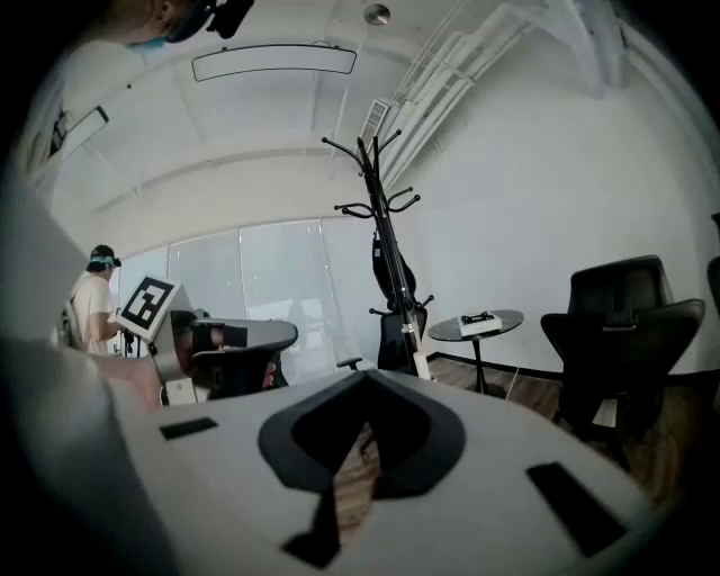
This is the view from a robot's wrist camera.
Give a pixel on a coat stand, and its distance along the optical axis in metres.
(388, 242), 0.5 m
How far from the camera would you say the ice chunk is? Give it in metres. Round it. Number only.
not in frame
